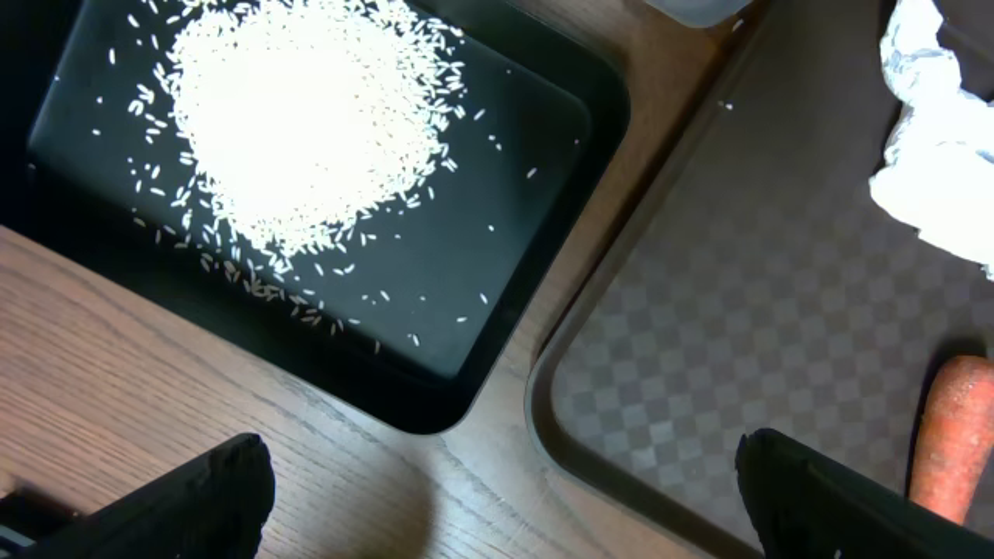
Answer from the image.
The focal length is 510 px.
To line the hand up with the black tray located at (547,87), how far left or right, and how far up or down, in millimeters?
23 mm right, 49 mm up
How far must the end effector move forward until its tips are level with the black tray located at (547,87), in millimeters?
approximately 193 mm
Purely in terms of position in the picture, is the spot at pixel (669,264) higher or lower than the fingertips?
higher
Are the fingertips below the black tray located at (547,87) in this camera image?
yes
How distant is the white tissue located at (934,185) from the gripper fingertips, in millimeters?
approximately 270 mm
